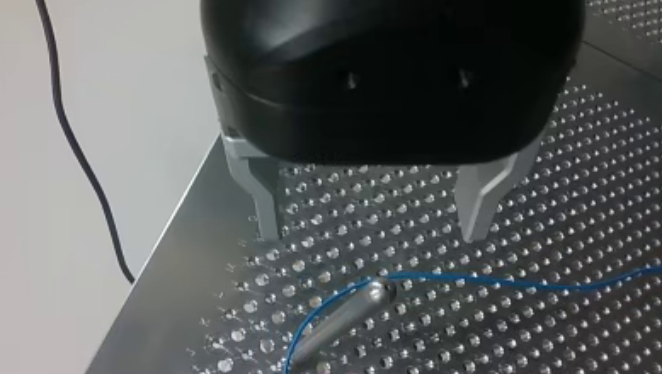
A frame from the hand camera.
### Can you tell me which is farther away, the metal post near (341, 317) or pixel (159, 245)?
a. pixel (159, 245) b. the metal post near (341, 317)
a

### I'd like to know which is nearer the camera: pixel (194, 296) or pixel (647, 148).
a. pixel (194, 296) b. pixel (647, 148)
a

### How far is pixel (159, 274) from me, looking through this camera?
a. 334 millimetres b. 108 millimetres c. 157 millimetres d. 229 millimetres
a

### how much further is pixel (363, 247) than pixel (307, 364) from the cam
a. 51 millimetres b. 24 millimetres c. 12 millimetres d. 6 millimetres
a

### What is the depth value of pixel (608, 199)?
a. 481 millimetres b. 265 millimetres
a

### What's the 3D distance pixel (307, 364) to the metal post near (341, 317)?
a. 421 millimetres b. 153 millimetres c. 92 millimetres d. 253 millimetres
c

